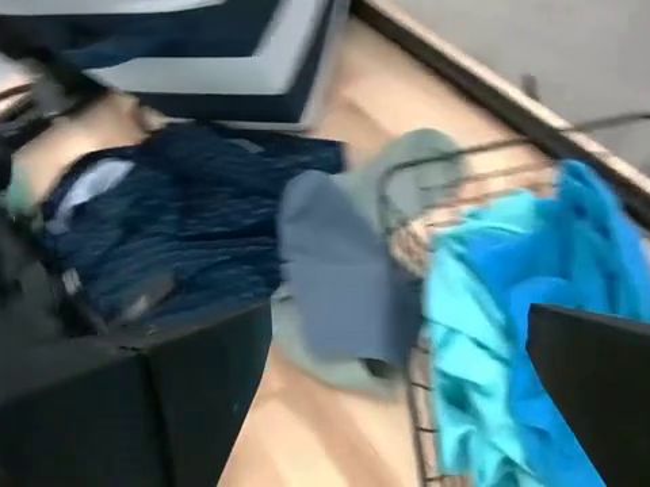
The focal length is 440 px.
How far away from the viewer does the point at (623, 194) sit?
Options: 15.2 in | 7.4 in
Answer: 15.2 in
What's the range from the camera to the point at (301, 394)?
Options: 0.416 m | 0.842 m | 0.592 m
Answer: 0.416 m
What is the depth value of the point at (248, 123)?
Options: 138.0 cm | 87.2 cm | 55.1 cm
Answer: 55.1 cm
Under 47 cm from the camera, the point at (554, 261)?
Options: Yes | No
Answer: Yes
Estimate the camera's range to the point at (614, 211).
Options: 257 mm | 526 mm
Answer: 257 mm
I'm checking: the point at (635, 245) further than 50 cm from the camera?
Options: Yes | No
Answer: No
